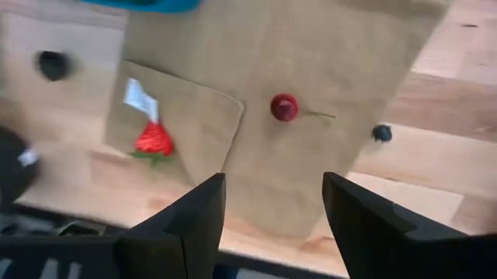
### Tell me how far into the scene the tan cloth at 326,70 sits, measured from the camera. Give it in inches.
8.2

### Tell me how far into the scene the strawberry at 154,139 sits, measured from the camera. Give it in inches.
8.9

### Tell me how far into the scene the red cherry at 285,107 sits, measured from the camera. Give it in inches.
8.2

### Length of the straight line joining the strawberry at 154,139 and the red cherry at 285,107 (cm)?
12.0

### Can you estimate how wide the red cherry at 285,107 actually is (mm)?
23

